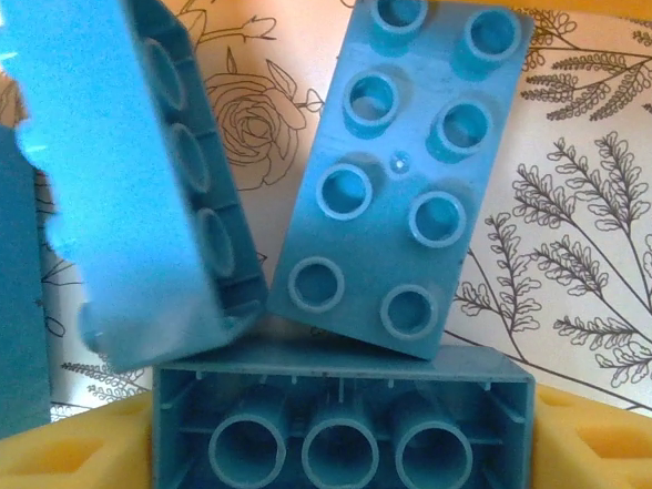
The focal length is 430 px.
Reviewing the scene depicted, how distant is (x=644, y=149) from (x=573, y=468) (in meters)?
0.070

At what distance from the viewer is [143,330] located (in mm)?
61

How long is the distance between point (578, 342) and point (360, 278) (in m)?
0.055

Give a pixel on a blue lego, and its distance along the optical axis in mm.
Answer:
(342, 418), 68 mm

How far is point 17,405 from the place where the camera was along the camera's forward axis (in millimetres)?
85

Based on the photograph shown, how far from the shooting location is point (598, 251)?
0.093 m

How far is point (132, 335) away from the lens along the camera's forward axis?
0.061 meters

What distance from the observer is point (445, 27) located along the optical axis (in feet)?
0.250

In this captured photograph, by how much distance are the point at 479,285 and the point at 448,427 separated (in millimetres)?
36

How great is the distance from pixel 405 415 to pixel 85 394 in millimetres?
72

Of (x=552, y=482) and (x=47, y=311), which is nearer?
(x=552, y=482)

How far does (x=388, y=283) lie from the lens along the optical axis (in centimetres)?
7.6

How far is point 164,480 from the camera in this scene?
0.075m

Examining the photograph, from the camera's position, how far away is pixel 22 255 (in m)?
0.090

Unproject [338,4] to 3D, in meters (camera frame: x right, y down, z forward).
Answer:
(0.003, -0.052, 0.094)

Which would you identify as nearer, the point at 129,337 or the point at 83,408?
the point at 129,337

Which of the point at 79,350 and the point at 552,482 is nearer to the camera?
the point at 552,482

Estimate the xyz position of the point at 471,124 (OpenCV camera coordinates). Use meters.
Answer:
(0.026, -0.021, 0.076)
